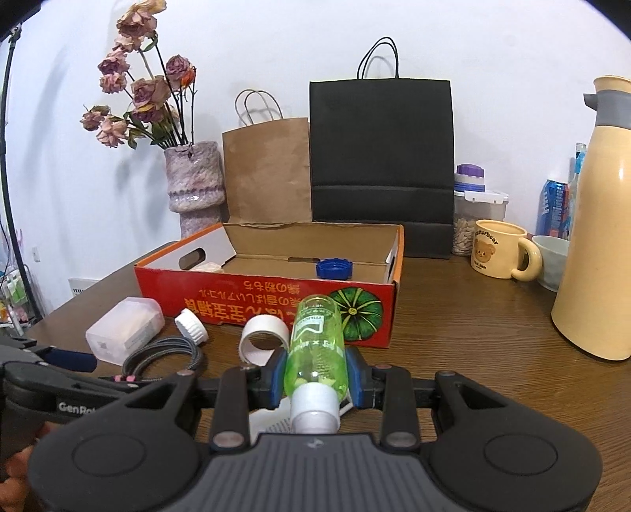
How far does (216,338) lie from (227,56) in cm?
64.4

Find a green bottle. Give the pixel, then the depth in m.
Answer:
(317,346), 0.131 m

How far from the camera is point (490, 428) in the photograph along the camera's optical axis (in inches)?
2.11

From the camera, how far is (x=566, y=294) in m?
0.25

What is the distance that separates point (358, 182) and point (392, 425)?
0.48m

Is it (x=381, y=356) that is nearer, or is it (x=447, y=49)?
(x=381, y=356)

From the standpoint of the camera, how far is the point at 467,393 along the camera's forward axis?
0.254 feet

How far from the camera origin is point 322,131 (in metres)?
0.46

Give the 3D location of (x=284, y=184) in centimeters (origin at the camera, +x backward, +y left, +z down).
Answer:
(-55.5, 6.4, -19.7)

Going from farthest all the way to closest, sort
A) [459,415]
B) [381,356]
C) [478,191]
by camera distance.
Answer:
[478,191] → [381,356] → [459,415]

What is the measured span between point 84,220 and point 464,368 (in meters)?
1.20

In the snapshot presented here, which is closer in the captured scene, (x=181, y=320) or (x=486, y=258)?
(x=181, y=320)

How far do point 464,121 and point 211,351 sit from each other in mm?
614

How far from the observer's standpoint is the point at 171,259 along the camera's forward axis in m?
0.40

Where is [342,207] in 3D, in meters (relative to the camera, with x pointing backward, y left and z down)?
(-0.508, -0.045, -0.136)

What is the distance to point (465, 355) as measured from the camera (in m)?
0.25

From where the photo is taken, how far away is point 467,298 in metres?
0.36

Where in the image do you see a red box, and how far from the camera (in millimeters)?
(275, 302), 285 millimeters

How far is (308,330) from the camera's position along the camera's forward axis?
0.14 metres
